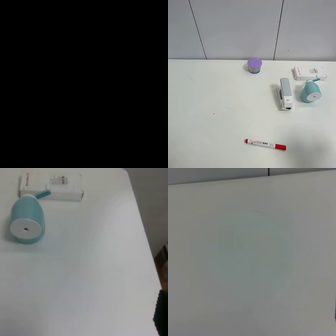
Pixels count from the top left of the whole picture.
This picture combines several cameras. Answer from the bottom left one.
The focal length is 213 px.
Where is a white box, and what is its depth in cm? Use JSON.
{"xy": [52, 185], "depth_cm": 52.0}
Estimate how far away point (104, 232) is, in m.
0.49
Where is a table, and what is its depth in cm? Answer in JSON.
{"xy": [92, 266], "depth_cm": 43.5}
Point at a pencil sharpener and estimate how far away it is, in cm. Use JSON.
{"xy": [26, 220], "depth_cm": 38.0}
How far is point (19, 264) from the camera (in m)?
0.42
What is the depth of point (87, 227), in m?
0.50
